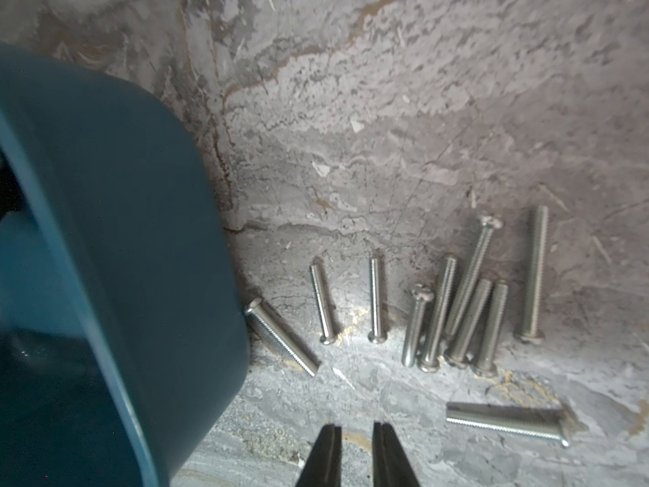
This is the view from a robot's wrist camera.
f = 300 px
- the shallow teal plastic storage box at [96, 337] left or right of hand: left
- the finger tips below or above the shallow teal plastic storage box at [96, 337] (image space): below
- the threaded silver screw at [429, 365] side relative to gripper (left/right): right
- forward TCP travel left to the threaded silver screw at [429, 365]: 2.6 centimeters
